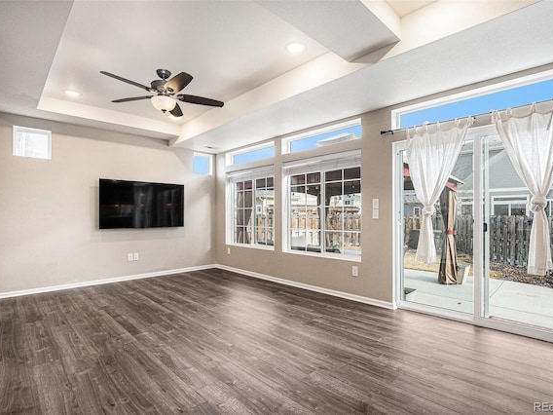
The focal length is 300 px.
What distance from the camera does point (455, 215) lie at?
136 inches

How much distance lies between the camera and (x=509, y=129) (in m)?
2.92

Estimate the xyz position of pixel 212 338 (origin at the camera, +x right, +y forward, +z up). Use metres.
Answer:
(-0.64, 3.03, -1.31)

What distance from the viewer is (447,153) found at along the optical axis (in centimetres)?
335

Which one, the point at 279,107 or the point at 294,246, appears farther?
the point at 294,246

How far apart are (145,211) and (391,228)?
453cm

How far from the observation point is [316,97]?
3629 millimetres

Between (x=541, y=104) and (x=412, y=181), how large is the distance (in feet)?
4.58

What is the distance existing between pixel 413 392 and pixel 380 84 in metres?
2.86

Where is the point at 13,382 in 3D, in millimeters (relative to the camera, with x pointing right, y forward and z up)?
(-1969, 2309, -1309)

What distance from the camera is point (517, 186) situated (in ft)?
9.92

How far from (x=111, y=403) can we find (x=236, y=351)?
103 cm

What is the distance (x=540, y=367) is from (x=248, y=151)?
5.50 metres

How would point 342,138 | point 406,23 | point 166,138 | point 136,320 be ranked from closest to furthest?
point 406,23
point 136,320
point 342,138
point 166,138

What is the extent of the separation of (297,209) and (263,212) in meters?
1.00

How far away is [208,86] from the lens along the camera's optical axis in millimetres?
4053

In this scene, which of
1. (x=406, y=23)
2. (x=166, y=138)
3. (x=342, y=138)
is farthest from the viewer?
(x=166, y=138)

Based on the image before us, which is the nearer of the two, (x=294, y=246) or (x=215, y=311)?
(x=215, y=311)

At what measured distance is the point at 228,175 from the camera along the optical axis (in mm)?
6825

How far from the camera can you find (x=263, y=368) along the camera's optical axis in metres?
2.43

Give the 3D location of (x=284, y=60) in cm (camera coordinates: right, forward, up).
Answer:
(10, 338, 165)

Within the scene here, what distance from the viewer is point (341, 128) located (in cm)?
466

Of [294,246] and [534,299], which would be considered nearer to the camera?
[534,299]
